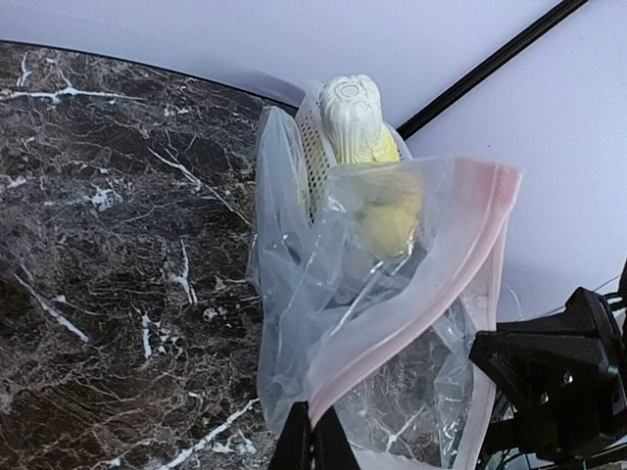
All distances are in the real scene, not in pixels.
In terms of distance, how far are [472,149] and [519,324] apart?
74.3 cm

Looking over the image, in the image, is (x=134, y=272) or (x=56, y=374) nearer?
(x=56, y=374)

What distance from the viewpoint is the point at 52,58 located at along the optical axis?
30.9cm

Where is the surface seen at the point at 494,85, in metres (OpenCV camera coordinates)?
(0.491, -0.391, 0.717)

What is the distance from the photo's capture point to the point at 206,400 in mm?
267

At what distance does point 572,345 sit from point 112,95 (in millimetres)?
504

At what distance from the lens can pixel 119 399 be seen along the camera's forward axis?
0.219m

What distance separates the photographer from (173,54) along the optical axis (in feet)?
1.489

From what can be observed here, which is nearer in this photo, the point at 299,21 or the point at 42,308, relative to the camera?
the point at 42,308

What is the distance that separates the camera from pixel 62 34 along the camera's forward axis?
0.327m

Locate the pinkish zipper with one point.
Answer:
(421, 304)

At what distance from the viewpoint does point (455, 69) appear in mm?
717

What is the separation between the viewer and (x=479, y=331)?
15.6 centimetres

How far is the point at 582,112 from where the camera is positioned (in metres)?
0.558

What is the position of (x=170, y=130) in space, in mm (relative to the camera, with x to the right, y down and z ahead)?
(-172, -135, 394)

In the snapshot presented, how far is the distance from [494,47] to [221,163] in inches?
29.38

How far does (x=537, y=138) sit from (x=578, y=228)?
0.233 meters
